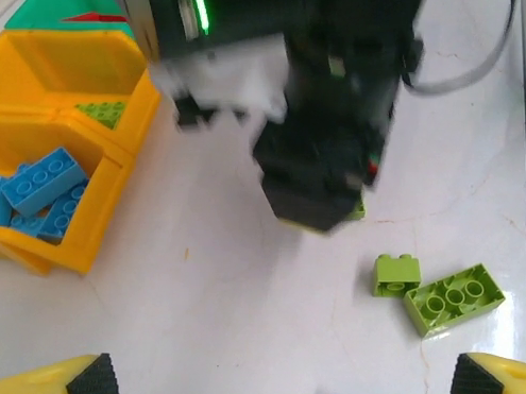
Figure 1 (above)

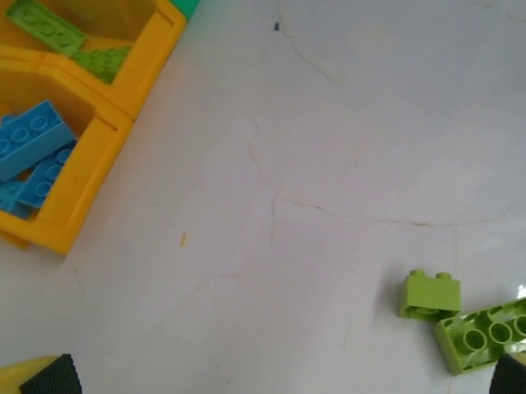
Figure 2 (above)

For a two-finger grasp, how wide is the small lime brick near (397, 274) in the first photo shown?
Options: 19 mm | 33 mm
33 mm
